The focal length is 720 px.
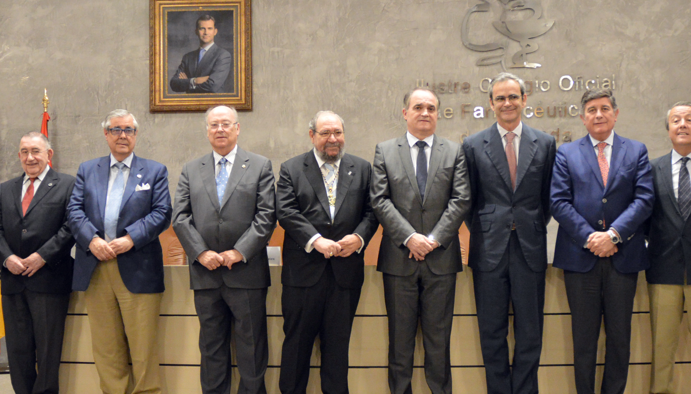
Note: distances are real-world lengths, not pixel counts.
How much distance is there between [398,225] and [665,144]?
364cm

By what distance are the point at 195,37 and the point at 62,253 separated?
9.83 ft

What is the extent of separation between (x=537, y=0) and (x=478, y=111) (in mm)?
1080

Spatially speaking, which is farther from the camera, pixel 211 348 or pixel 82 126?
pixel 82 126

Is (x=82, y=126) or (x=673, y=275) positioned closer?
(x=673, y=275)

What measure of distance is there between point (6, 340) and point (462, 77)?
407cm

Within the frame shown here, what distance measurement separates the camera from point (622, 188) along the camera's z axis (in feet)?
11.3

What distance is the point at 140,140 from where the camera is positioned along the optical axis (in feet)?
20.2

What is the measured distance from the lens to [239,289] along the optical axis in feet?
11.4

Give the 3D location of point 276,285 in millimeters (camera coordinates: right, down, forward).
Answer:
(-350, 446, 3691)

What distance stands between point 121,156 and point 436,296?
1.77 meters

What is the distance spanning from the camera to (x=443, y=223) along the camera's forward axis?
3.38 metres

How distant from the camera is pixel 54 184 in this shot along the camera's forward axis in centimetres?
381

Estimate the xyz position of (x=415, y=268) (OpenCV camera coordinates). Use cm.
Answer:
(32, 33, 338)

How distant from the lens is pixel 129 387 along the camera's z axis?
3.71 meters

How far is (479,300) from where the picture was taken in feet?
11.3

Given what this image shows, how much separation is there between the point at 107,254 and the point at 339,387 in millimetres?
1293

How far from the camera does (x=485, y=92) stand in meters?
6.15

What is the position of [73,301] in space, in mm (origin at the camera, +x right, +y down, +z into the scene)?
(-1425, 544, 3784)

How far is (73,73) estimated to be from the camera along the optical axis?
20.3 feet
